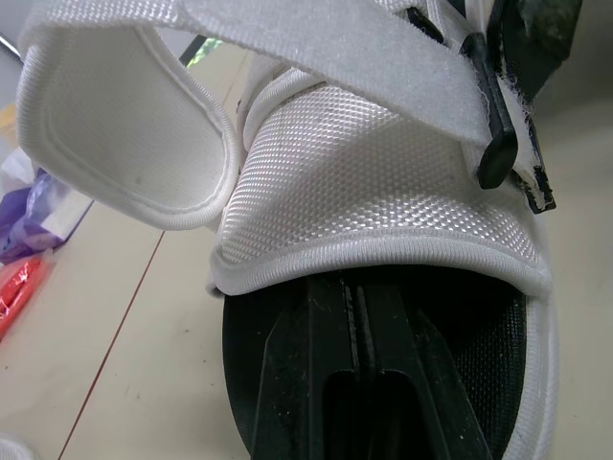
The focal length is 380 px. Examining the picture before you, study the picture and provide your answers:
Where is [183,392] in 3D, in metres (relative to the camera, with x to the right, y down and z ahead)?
(-0.050, 0.066, 0.154)

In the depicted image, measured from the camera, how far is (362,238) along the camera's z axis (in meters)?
0.071

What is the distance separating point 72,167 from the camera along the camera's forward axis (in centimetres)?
8.0

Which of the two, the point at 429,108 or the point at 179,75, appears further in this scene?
the point at 179,75

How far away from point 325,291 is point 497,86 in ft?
0.167

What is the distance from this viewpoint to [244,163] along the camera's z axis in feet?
0.375

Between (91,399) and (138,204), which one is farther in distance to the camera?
(91,399)

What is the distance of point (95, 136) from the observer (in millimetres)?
83

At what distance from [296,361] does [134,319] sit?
180 mm

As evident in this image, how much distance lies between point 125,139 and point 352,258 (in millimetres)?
63

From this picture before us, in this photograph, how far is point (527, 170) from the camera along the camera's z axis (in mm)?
78

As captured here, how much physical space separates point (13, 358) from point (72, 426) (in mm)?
132

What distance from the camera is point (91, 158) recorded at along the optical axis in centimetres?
8.3

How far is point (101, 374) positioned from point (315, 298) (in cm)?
18.3

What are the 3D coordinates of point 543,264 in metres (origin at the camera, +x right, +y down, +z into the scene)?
(0.056, 0.008, 0.088)

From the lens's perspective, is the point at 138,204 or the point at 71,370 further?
the point at 71,370

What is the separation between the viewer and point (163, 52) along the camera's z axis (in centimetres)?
9.6

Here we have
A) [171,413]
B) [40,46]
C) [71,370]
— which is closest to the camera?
[40,46]

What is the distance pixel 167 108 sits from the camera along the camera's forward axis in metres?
0.104

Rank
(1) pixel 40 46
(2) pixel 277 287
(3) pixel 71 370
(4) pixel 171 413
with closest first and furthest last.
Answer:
1. (1) pixel 40 46
2. (2) pixel 277 287
3. (4) pixel 171 413
4. (3) pixel 71 370

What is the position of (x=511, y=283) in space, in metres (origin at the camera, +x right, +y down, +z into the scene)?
(0.043, 0.011, 0.079)

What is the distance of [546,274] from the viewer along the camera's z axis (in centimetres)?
8.6
